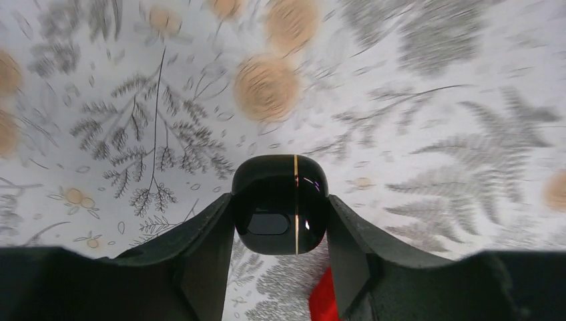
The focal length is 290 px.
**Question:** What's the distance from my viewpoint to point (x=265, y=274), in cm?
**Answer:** Estimated at 23.9 cm.

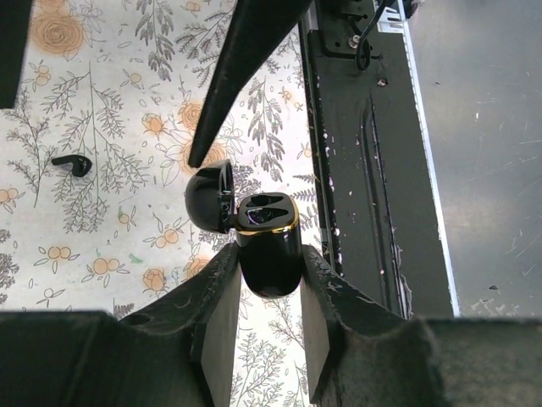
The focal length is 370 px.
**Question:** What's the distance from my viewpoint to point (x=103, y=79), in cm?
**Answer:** Estimated at 33.1 cm.

